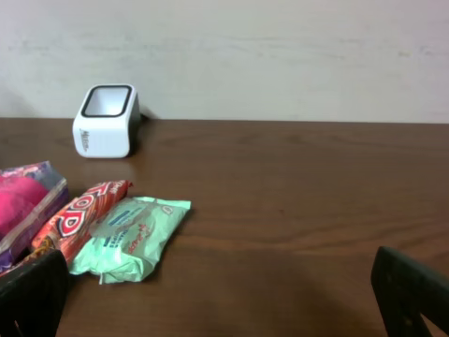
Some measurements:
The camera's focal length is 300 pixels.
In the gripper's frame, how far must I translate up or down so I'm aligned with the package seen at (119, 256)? 115 mm down
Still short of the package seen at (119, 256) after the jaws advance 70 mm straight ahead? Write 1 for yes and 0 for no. 1
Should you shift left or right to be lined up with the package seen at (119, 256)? left
